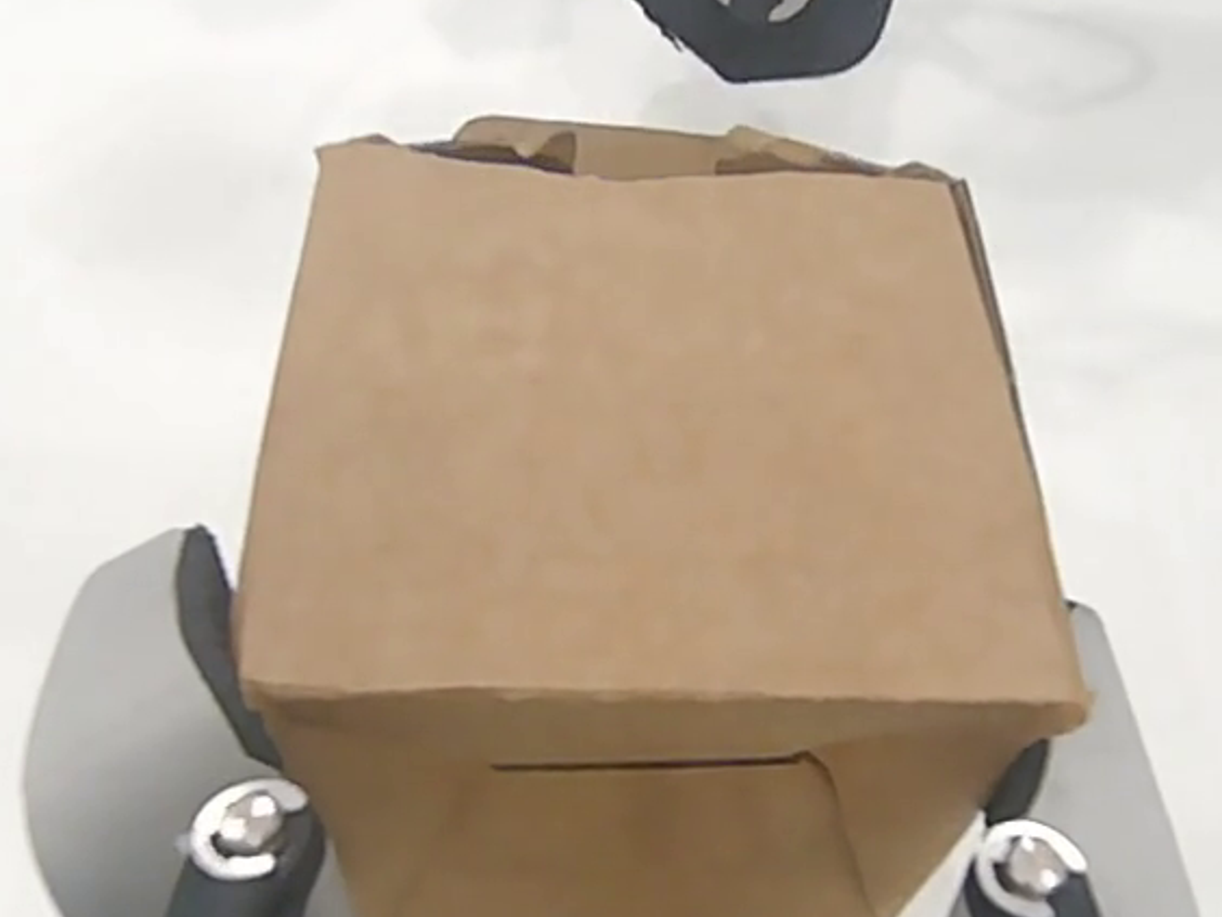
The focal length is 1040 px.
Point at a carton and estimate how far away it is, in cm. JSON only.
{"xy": [635, 471], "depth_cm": 10.4}
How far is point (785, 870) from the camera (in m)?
0.130
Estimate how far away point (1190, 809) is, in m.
0.182
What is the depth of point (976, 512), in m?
0.106
